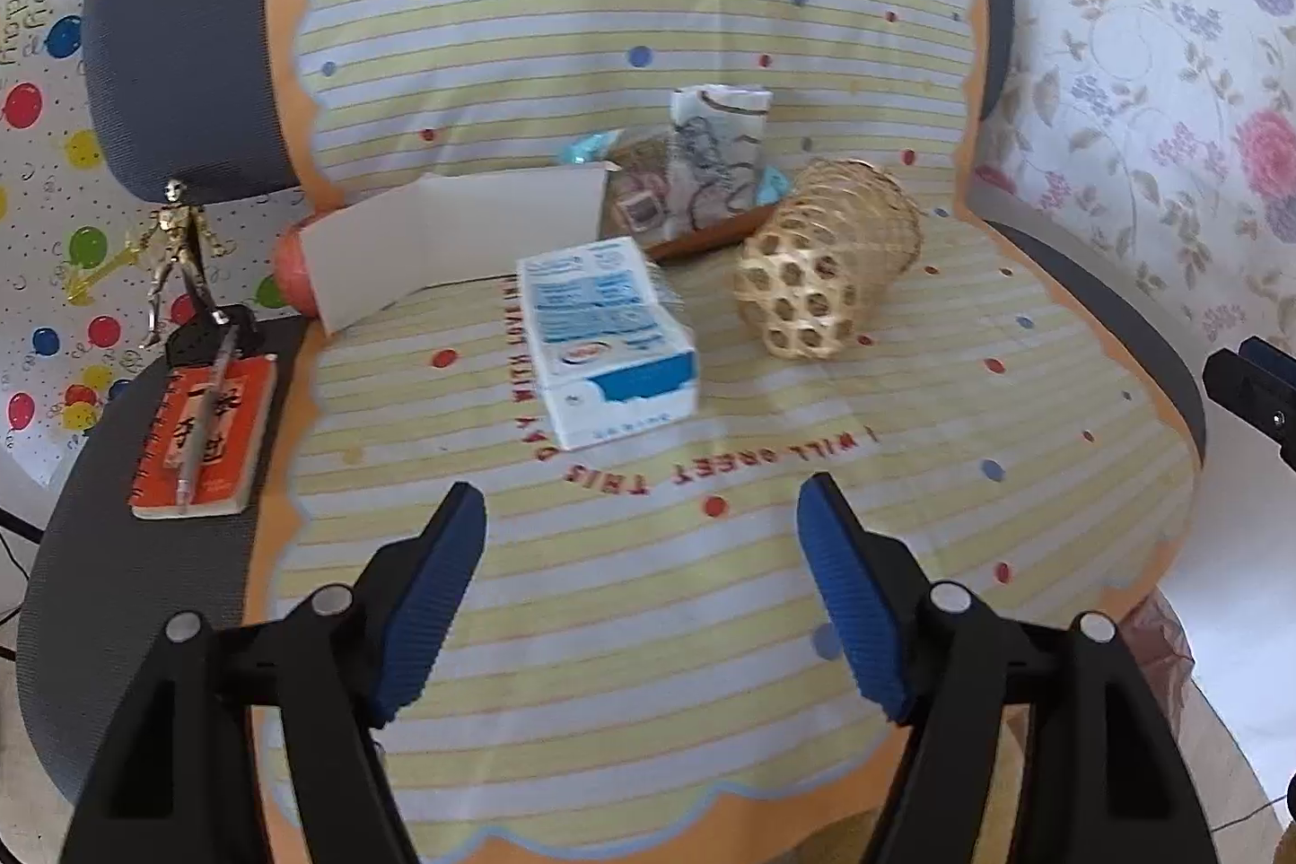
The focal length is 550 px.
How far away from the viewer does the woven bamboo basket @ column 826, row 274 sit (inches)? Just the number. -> 9.6
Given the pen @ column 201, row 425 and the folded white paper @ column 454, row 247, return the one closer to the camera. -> pen
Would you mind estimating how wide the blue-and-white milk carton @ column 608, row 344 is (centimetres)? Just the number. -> 6.7
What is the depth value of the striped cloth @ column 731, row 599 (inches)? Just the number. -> 7.4
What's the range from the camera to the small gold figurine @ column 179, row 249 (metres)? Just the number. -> 0.256
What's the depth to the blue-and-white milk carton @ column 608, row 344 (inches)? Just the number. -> 9.3
